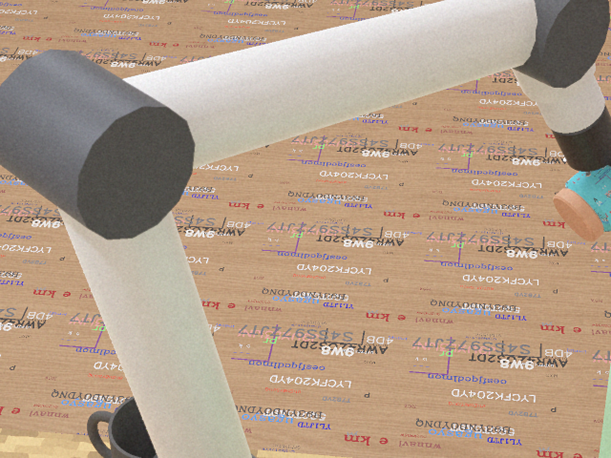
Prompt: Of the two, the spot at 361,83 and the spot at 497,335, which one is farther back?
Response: The spot at 497,335 sits farther back.

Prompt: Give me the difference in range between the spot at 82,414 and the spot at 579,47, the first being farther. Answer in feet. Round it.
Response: Estimated 5 ft.

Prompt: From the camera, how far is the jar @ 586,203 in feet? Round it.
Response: 5 ft or so.

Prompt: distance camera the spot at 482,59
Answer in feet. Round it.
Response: Estimated at 4 ft.

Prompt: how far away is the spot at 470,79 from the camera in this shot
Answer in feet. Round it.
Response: Roughly 4 ft.

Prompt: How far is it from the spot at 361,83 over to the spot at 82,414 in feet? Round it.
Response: It comes to 6 ft.

